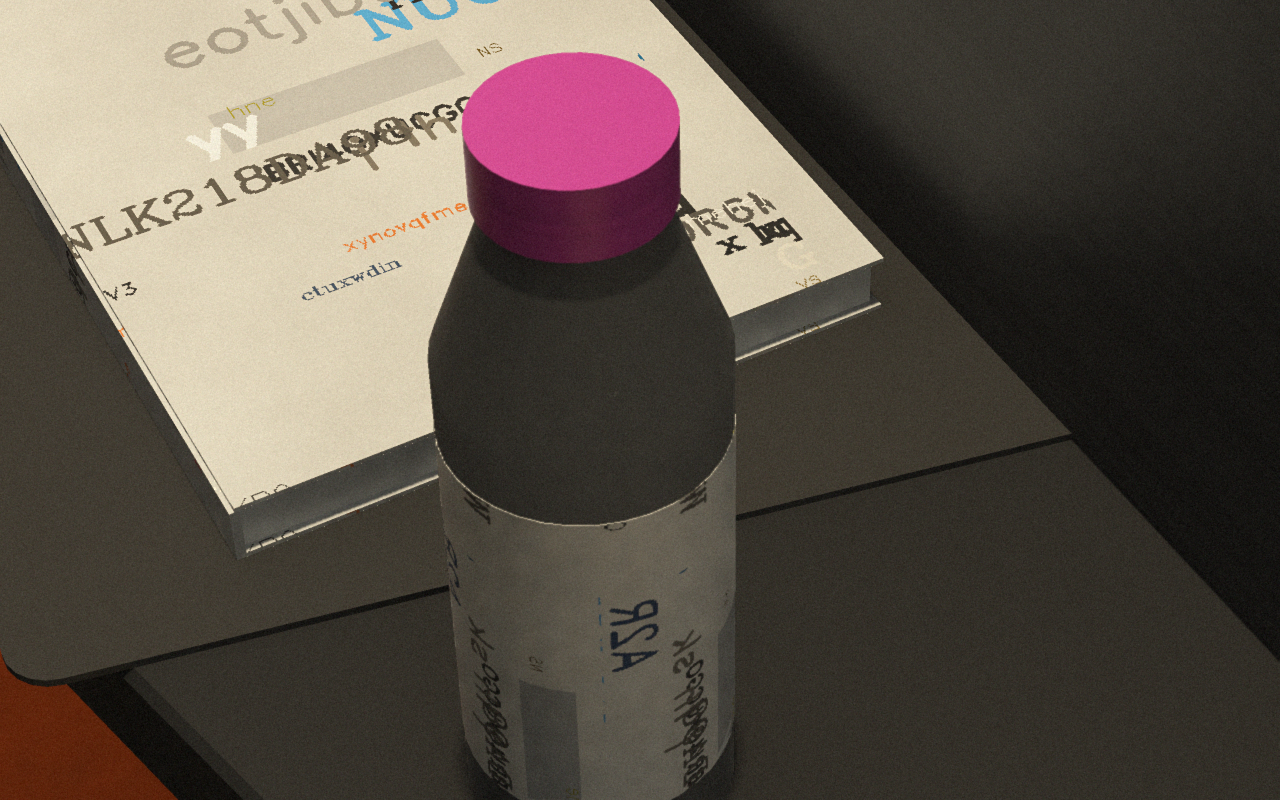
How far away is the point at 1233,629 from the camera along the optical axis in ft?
1.685

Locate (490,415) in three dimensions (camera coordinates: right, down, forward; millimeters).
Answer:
(-21, 2, 411)

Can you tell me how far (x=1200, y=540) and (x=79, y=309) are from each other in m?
0.225

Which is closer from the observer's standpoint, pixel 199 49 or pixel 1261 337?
pixel 1261 337

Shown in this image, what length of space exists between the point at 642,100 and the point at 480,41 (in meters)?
0.223

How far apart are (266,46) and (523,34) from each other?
0.055 meters

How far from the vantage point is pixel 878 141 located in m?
0.575

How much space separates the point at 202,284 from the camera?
56.2 centimetres

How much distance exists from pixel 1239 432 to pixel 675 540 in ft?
0.385

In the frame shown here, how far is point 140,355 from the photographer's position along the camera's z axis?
548 mm

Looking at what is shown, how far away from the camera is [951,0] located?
20.78 inches

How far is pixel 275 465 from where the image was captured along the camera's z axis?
526mm

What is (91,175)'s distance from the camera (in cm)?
58.6

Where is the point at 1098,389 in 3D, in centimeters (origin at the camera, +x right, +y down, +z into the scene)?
(8.4, -0.2, 53.1)

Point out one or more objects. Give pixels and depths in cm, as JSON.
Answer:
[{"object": "bottle", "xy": [586, 448], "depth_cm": 40.9}]

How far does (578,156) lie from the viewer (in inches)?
15.34

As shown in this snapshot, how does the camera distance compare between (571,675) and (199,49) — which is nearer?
(571,675)

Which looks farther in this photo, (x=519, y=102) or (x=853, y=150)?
(x=853, y=150)
